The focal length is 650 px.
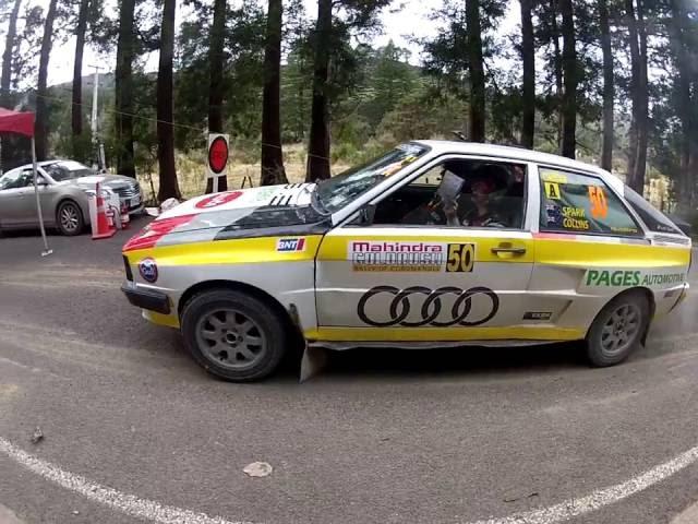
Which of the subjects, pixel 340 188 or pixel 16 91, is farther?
pixel 16 91

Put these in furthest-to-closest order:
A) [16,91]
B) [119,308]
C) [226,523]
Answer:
[16,91] > [119,308] > [226,523]

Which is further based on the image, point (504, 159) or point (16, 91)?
point (16, 91)

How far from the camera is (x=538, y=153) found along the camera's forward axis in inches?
190

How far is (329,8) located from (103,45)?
708 centimetres

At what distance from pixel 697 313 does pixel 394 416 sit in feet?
12.8

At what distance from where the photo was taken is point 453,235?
4234 millimetres

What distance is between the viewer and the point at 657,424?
3.94m

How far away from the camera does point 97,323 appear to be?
18.1 feet

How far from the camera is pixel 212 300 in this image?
4.20 meters

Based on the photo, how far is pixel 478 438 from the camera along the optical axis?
3.68m

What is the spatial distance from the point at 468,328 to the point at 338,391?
0.97 m

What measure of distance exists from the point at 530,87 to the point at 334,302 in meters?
12.3

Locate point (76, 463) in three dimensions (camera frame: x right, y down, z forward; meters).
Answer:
(-1.39, 1.02, 3.30)

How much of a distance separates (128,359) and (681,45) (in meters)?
17.5

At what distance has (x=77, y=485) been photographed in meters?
3.11

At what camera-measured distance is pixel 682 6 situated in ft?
52.5

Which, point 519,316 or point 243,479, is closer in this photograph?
point 243,479

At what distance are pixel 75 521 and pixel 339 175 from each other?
3279mm

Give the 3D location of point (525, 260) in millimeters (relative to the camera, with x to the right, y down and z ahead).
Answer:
(1174, -11, 4324)

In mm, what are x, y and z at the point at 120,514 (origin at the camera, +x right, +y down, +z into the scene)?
(-1022, 1129, 2902)

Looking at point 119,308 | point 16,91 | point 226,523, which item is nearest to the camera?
point 226,523

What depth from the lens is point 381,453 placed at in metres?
3.48
